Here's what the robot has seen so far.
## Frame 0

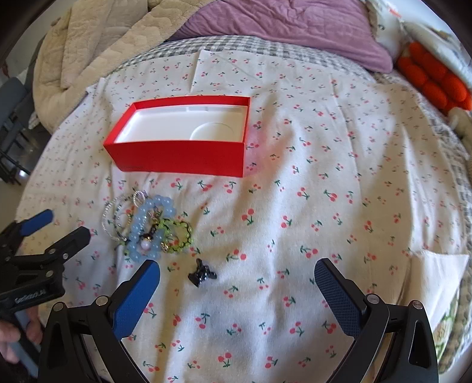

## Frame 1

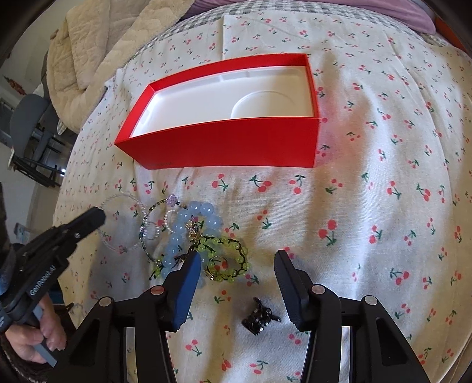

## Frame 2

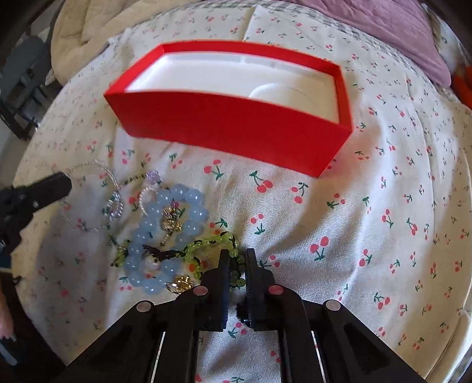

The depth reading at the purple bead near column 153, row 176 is 5.3 inches.
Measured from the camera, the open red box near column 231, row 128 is 4.5 inches away.
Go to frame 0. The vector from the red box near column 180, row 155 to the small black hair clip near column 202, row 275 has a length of 5.0 inches.
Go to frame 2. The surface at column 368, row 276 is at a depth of 4.0 inches.
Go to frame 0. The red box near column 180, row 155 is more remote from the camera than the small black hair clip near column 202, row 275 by 1.6 inches.
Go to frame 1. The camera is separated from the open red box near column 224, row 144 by 5.2 inches.
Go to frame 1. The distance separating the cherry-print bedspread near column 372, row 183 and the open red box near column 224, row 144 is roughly 4.6 inches.
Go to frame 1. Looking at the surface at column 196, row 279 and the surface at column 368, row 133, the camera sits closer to the surface at column 196, row 279.
